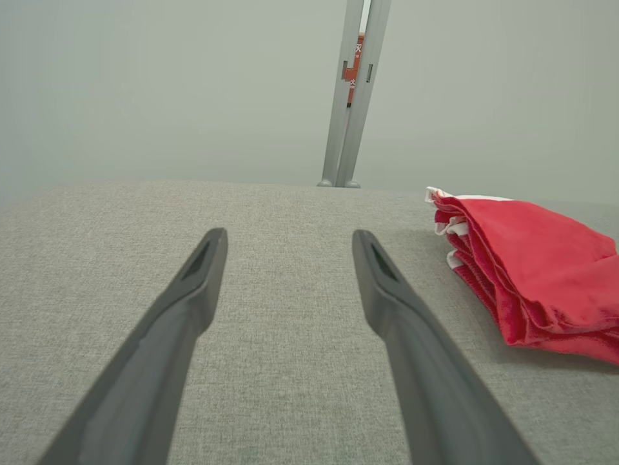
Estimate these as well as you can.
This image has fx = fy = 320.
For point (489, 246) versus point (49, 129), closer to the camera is point (489, 246).
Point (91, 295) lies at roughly twenty-three centimetres from the camera.
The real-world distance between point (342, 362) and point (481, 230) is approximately fifteen centimetres.
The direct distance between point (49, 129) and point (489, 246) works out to eighty-one centimetres.
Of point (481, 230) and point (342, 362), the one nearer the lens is point (342, 362).
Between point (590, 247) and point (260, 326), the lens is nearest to point (260, 326).
